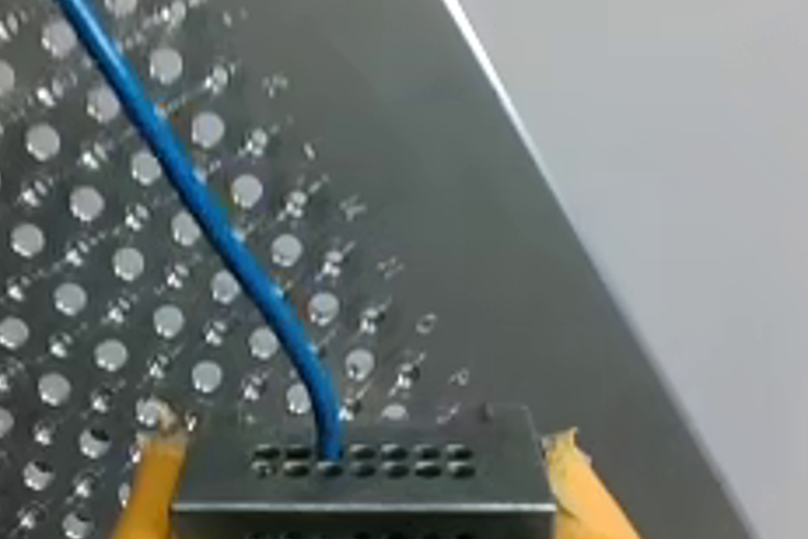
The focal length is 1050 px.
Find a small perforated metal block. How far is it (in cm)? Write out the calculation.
Pixel: (428, 509)
Endpoints: (176, 500), (550, 494)
Apparent span = sqrt((550 - 176)^2 + (500 - 494)^2) = 374 px
True span ≈ 3.9 cm
Depth = focal length * true span / apparent span = 1050 * 3.9 / 374 = 10.9 cm
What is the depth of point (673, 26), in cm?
28.1
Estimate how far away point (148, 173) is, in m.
0.289
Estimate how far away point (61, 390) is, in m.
0.307
